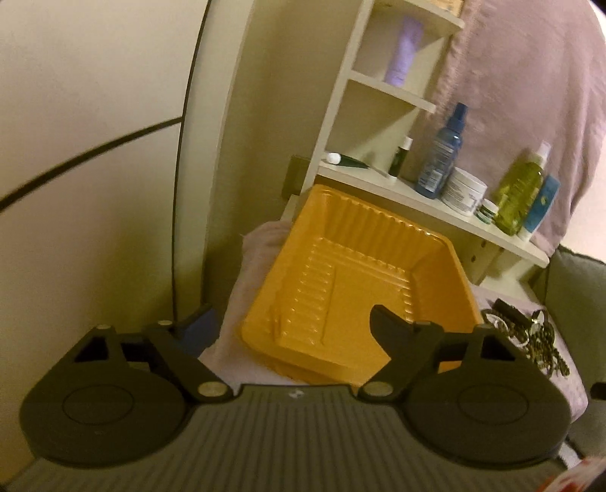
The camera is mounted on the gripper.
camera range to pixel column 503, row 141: 36.3 centimeters
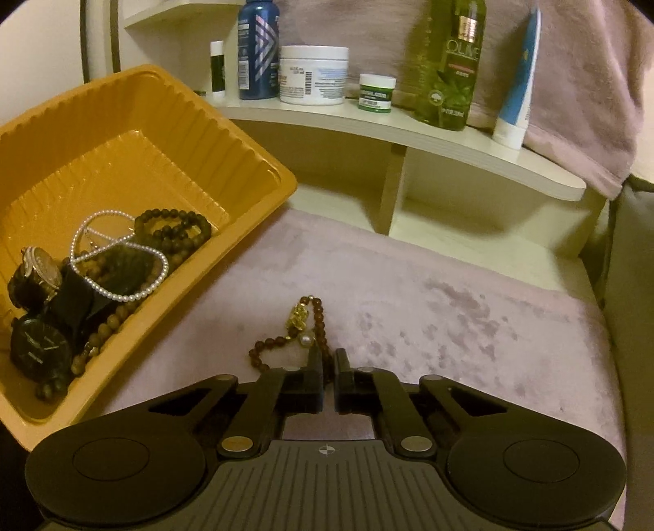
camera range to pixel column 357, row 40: 23.8 centimeters
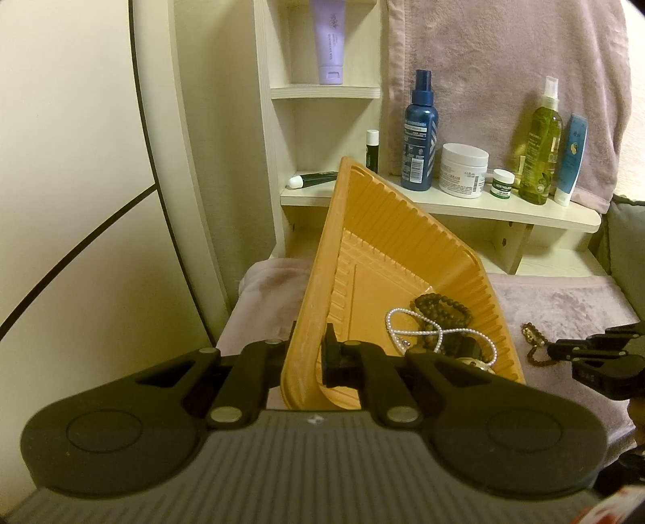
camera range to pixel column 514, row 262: 37.0 centimeters
